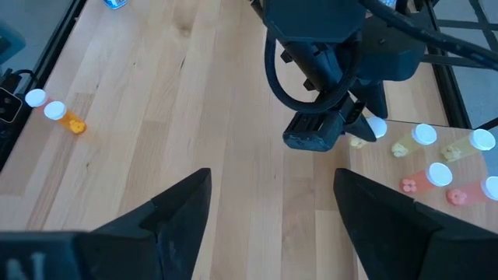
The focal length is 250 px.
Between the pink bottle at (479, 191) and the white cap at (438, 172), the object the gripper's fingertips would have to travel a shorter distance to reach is the white cap.
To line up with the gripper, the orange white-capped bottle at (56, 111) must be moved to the right in this image.
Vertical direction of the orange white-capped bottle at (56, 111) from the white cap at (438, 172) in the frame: up
